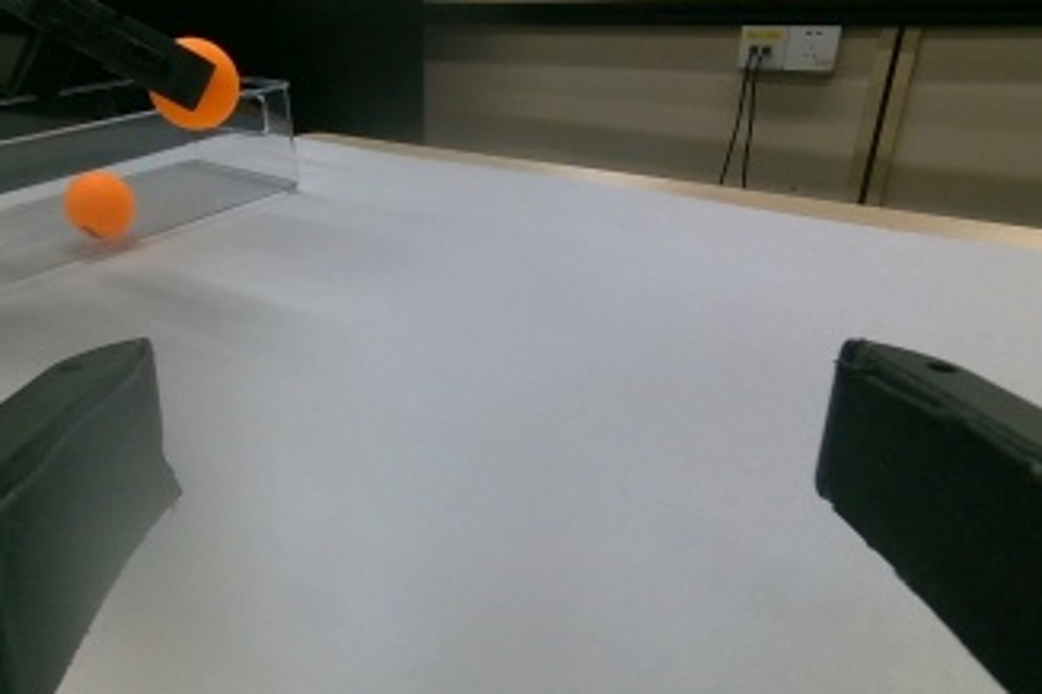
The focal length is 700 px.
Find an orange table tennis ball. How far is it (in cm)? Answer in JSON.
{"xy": [100, 198], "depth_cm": 39.7}
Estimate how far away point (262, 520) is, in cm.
20.9
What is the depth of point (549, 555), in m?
0.188
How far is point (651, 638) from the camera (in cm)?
16.3
